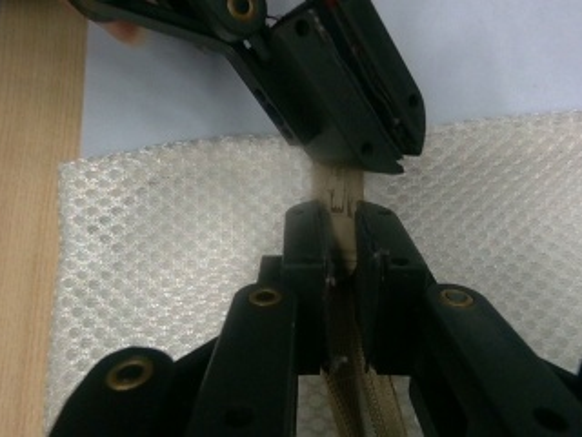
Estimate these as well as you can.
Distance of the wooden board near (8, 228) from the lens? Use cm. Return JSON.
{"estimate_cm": 13.9}
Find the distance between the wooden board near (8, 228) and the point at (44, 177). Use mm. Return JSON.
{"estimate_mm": 21}
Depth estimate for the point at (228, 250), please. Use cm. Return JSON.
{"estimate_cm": 11.3}
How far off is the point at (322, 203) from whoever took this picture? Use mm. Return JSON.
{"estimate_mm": 101}
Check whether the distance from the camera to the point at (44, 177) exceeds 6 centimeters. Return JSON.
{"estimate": true}
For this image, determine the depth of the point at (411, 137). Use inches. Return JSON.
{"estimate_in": 3.5}
